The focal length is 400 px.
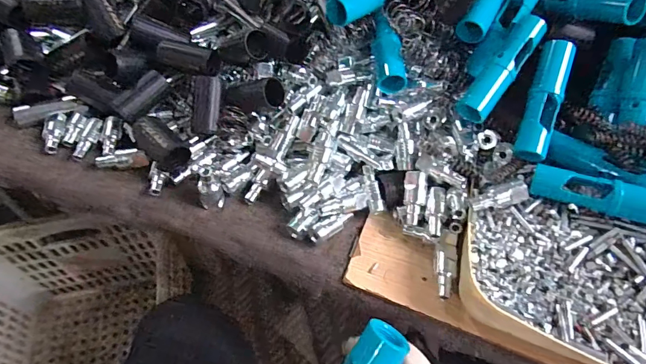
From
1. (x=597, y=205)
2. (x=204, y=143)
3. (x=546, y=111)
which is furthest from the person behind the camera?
(x=204, y=143)

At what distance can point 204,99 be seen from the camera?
17.30 inches

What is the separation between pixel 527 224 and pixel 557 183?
0.151 ft

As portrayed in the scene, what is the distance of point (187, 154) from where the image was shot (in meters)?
0.430

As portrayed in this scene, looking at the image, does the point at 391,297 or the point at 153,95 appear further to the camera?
the point at 153,95

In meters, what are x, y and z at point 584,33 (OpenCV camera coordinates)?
(0.291, -0.165, 0.426)

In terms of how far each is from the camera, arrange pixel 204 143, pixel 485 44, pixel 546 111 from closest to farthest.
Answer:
pixel 546 111 < pixel 485 44 < pixel 204 143

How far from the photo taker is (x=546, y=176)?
1.192 ft

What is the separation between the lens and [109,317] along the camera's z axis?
38.02 inches

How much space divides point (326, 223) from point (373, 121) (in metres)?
0.125

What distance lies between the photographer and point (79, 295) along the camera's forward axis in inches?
36.54

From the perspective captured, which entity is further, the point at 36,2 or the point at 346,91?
the point at 36,2

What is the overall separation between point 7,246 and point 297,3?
2.236 ft

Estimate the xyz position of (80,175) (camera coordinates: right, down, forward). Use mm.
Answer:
(-262, -7, 440)

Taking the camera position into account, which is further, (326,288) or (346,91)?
(346,91)

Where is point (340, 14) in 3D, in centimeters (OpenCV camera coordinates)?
(1.8, -17.6, 40.9)

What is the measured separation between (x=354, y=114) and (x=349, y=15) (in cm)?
10.3

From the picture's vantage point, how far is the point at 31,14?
0.495m

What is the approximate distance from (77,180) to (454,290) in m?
0.402

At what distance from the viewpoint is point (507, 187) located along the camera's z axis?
0.365 metres

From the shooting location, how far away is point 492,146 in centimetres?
41.2

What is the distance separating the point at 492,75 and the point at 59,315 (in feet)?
3.325

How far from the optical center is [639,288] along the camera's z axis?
0.325 metres
